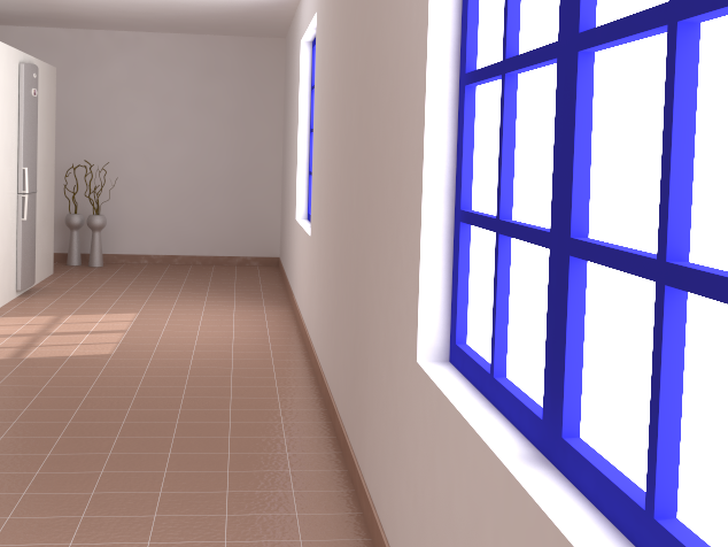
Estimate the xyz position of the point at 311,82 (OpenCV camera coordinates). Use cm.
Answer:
(-42, -153, 810)

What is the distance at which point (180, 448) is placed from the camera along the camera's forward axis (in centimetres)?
426

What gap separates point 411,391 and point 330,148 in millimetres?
2732

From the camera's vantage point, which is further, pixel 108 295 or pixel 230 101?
pixel 230 101

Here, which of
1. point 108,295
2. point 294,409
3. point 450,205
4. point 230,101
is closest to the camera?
point 450,205

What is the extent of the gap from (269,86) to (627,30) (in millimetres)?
9837

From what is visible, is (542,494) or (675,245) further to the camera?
(542,494)

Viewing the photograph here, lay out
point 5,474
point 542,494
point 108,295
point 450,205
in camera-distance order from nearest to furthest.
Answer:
point 542,494 < point 450,205 < point 5,474 < point 108,295

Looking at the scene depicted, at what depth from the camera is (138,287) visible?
9.13 m

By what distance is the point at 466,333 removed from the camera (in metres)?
2.57

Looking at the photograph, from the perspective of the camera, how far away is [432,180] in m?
2.57

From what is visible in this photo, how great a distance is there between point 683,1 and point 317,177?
483 cm

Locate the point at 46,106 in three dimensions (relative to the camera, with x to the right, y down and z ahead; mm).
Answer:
(-2929, -1542, 9321)

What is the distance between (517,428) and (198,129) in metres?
9.43

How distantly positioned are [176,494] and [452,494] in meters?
1.79

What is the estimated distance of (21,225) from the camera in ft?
27.1

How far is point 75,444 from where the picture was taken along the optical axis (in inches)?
169

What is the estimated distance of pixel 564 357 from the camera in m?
1.72

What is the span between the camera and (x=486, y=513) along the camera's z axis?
6.17ft

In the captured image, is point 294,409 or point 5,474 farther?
point 294,409

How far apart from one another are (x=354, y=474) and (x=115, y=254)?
7733 mm

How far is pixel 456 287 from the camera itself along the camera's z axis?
2.57 m

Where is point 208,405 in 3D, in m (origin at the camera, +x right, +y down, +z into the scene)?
(-0.76, 0.64, 5.01)
